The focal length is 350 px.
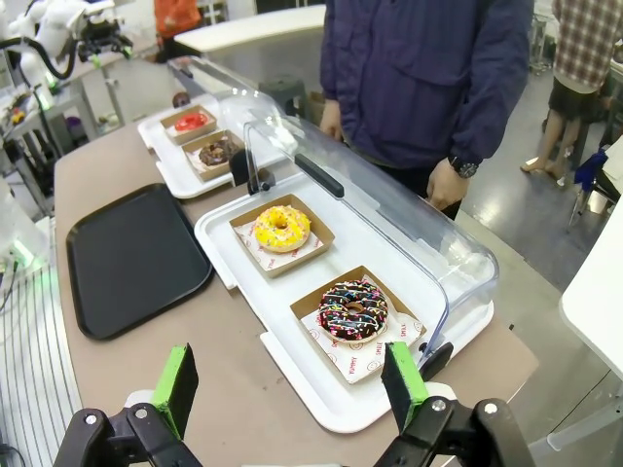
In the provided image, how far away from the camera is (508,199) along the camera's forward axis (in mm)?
1899

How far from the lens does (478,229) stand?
173.8 centimetres

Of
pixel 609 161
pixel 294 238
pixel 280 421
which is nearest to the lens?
pixel 280 421

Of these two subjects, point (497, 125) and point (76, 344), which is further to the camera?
point (497, 125)

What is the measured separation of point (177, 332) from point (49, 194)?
7.682ft

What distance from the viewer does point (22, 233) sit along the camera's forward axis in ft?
2.45

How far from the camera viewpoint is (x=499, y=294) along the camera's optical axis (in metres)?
1.46

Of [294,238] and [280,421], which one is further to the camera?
[294,238]

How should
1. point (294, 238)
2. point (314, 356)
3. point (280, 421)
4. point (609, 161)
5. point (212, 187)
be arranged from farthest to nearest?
point (609, 161) → point (212, 187) → point (294, 238) → point (314, 356) → point (280, 421)

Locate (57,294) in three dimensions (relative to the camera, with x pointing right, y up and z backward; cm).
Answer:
(-63.4, -13.5, -71.0)

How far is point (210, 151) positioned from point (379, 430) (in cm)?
66.7

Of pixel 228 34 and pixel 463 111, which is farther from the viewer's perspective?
pixel 228 34

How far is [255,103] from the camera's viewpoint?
62.4 centimetres

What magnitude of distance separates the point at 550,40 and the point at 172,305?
5.00 m

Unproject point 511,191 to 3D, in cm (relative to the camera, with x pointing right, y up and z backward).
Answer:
(125.7, 31.1, -195.3)

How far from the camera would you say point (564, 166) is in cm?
195.4

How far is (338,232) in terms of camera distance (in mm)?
615

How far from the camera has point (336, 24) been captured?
68.3 cm

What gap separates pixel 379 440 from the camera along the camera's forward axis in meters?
0.37

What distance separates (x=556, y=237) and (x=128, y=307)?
2.05 metres

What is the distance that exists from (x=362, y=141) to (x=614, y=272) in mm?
631

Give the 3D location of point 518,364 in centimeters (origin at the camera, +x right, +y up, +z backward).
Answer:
(29.7, -17.8, -42.4)

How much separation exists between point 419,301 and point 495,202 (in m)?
1.69
